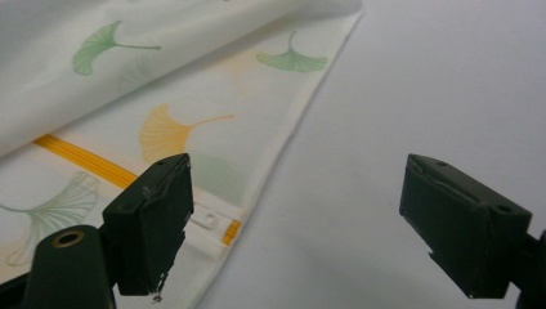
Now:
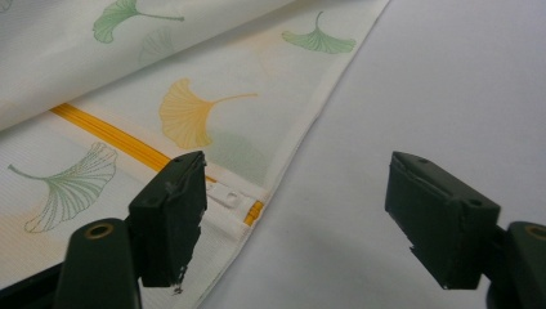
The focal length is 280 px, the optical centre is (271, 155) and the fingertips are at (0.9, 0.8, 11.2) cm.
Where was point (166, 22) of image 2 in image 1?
[144, 51]
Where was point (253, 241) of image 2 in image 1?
[232, 260]
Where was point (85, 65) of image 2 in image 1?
[66, 97]
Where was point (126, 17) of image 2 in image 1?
[105, 49]
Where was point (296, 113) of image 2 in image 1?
[272, 133]
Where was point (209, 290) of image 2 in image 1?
out of view
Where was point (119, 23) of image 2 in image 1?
[97, 55]
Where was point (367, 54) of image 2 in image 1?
[340, 71]
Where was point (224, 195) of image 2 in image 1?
[202, 216]
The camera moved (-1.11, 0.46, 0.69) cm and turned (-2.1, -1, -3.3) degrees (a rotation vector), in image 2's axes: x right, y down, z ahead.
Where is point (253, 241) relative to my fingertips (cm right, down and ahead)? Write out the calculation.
Same point in image 1: (232, 260)
Lens distortion: small
With the camera's turn undone = (232, 260) rotated by (2.1, 1, 3.3) degrees = (232, 246)
Shift in x = 232 − 253 = -21 px
Pixels from centre = 232 − 271 = -39 px
Depth = (focal length × move right − pixels from centre × move ahead) ÷ shift = (280 × (-1.11) − (-39) × 0.69) ÷ (-21) = (-310.8 − (-26.91)) ÷ (-21) = -283.89 ÷ (-21) = 13.5 cm
Right of the camera = (x − centre x) × depth ÷ focal length = (253 − 271) × 13.5 ÷ 280 = -0.9 cm
Down from the camera = (y − centre y) × depth ÷ focal length = (241 − 155) × 13.5 ÷ 280 = 4.1 cm
From the fingertips = (right, down, depth) − fingertips = (-0.9, 4.1, 13.5) − (0.9, 0.8, 11.2) = (-1.8, 3.3, 2.3) cm
Between the fingers? no
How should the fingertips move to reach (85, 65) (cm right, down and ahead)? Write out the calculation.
Same point in image 1: (66, 97)
Lens distortion: small
With the camera's turn undone = (66, 97) rotated by (2.1, 1, 3.3) degrees = (76, 75)
Shift in y = 75 − 65 = 10 px
Pixels from centre = 75 − 155 = -80 px
Depth = (focal length × move down − pixels from centre × move ahead) ÷ shift = (280 × 0.46 − (-80) × 0.69) ÷ 10 = (128.8 − (-55.2)) ÷ 10 = 184 ÷ 10 = 18.4 cm
Right of the camera ≈ -12.4 cm
Down from the camera ≈ -6.0 cm
From the fingertips = (right, down, depth) − fingertips = (-12.4, -6.0, 18.4) − (0.9, 0.8, 11.2) = (-13.3, -6.8, 7.2) cm
Between the fingers? no
